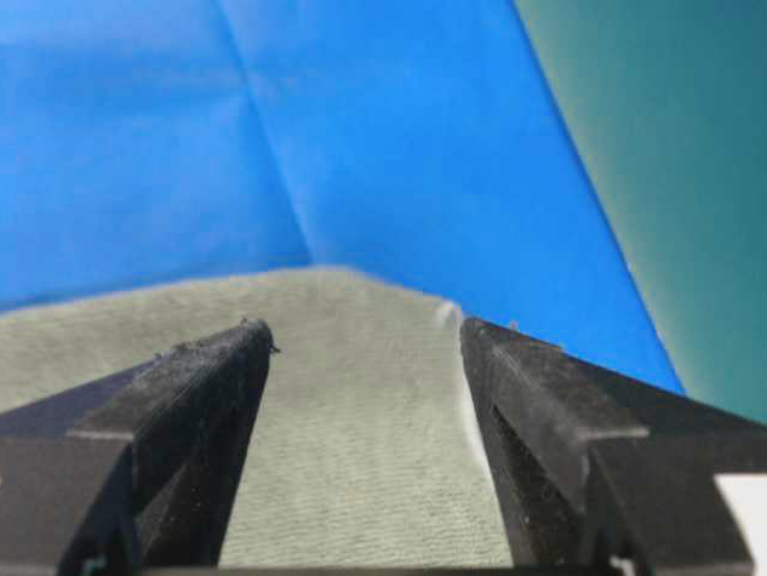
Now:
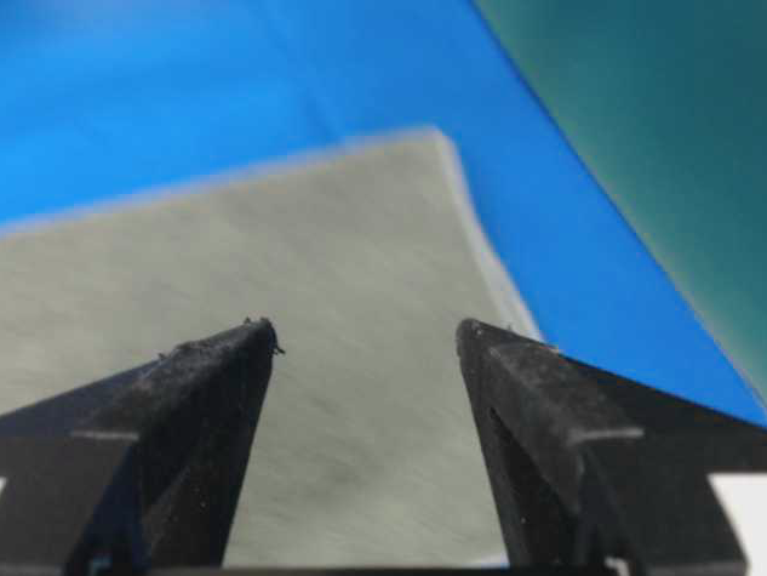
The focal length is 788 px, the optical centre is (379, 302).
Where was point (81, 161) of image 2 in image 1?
out of view
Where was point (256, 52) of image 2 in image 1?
[181, 67]
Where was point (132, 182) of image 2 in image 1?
out of view
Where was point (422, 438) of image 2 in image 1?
out of view
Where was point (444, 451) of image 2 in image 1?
out of view
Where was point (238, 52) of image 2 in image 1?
[154, 64]
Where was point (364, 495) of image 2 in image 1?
out of view
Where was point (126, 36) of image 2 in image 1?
out of view
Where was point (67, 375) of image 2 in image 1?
out of view
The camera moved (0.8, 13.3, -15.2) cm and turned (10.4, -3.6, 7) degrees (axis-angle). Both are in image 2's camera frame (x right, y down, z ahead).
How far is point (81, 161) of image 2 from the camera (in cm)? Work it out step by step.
Match in image 1: out of view, so can't triangulate
Estimated depth: about 45.4 cm
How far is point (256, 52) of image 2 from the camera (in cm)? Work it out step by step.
Match in image 1: (181, 67)
Lens distortion: small
Corrected for the turn = (181, 67) rotated by (-10.4, 3.6, -7) degrees = (221, 240)
Shift in y = 240 - 52 = 188 px
Pixels from centre = 240 - 302 = -62 px
Depth = (focal length * move down - pixels from centre * move ahead) / shift = (788 * 13.3 - (-62) * (-15.2)) / 188 = (10480.4 - 942.4) / 188 = 9538 / 188 = 50.7 cm
